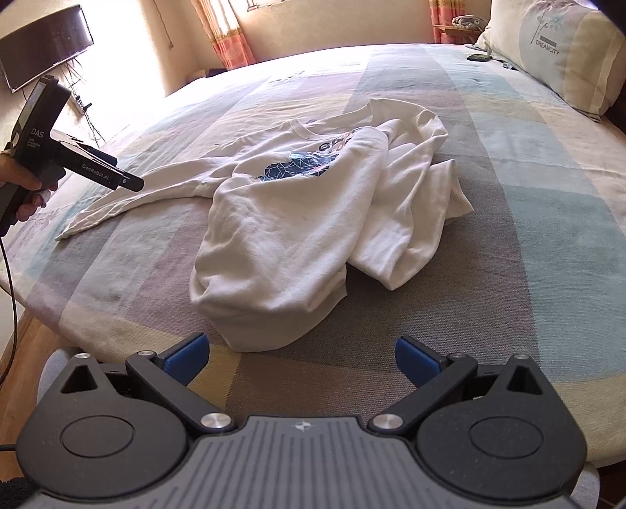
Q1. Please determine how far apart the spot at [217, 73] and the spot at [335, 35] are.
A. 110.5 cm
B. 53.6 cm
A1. A

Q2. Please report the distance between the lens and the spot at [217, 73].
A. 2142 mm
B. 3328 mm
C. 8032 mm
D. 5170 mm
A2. A

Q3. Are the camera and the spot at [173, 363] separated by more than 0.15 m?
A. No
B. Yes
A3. A

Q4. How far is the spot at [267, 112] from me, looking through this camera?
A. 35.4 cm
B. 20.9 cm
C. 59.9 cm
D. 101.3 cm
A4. C

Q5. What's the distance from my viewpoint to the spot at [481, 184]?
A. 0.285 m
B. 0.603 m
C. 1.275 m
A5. A

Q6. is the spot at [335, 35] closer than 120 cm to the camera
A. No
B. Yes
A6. A

